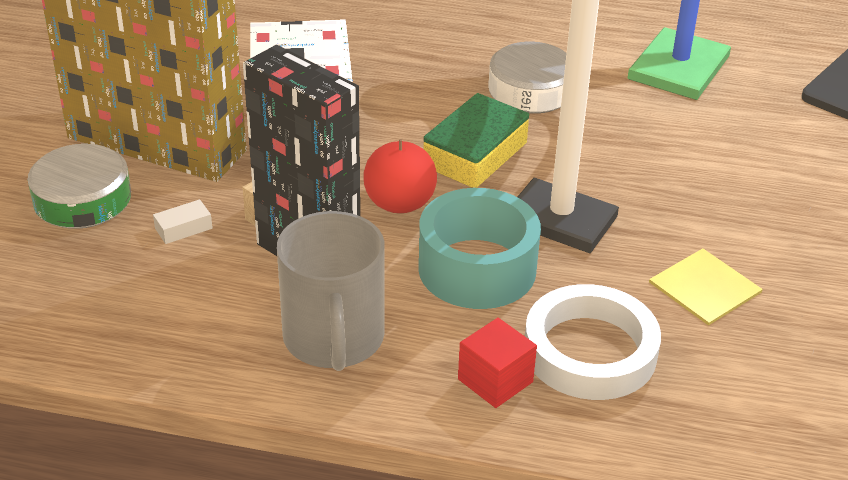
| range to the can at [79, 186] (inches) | 43.8 |
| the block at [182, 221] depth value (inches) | 43.6 |
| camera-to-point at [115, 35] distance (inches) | 44.1 |
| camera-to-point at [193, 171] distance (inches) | 46.5 |
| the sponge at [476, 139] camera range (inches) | 46.4 |
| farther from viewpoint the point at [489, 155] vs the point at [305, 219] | point at [489, 155] |
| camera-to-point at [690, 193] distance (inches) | 46.5 |
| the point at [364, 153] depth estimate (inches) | 47.9 |
